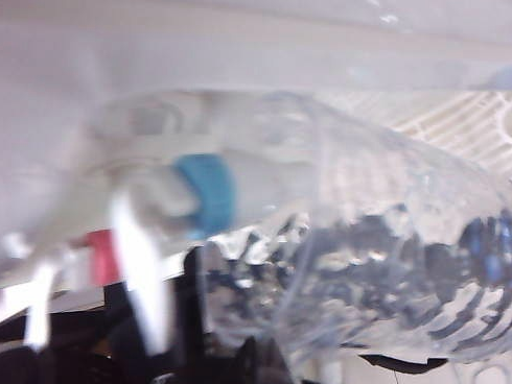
(1) Compute the distance along the gripper's forward axis from the finger tips to the red-banded tap at (102,258).
Solution: 88 mm
(2) By how much, and which way, is the red-banded tap at (102,258) off to the side of the gripper?
Solution: 78 mm left
